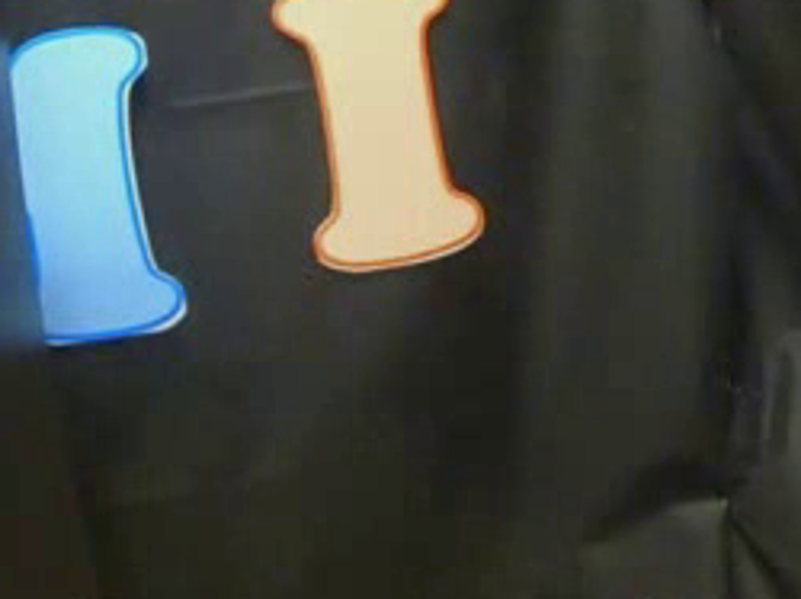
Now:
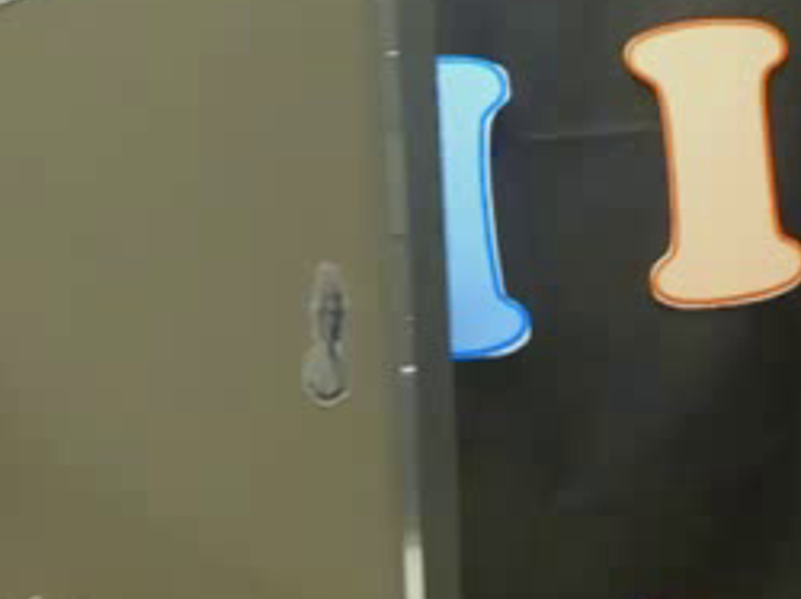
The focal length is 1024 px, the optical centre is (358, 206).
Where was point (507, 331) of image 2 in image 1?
[160, 307]
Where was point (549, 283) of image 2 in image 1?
[200, 254]
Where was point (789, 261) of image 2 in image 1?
[463, 216]
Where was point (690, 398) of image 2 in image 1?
[373, 364]
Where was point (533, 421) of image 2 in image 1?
[201, 396]
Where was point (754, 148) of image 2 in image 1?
[416, 103]
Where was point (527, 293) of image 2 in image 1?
[178, 266]
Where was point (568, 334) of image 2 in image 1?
[222, 306]
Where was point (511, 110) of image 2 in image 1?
[150, 78]
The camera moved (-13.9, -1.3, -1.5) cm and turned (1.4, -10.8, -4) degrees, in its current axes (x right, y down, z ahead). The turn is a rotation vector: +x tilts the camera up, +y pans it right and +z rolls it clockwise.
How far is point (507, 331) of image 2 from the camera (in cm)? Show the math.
Match in image 1: (160, 307)
Lens distortion: too large to triangulate
Depth by eye ≈ 89.7 cm
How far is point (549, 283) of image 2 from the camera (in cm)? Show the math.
Match in image 1: (200, 254)
Lens distortion: too large to triangulate
Depth by eye ≈ 91.0 cm
